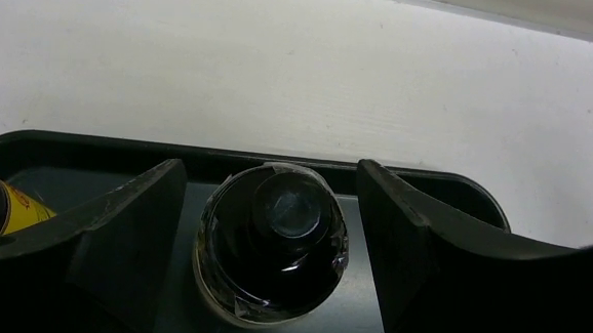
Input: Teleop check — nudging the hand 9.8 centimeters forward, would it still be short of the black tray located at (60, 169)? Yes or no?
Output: No
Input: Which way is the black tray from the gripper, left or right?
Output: Left
